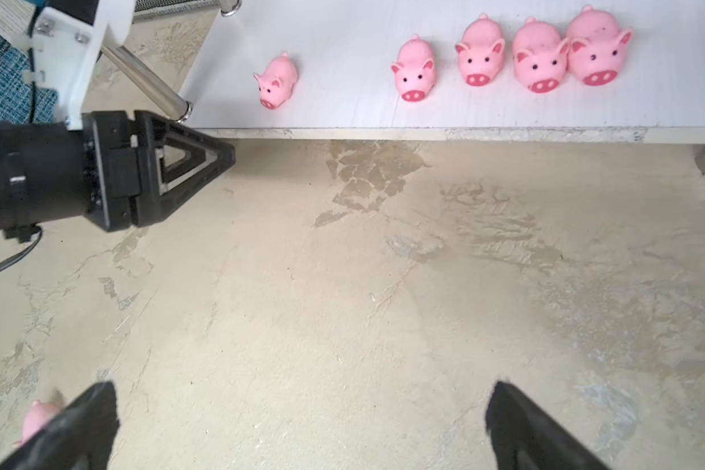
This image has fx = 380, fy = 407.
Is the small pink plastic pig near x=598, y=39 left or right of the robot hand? right
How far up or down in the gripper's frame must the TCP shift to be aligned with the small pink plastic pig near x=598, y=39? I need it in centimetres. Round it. up: 6 cm
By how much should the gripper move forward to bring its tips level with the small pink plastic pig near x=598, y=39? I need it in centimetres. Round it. 19 cm
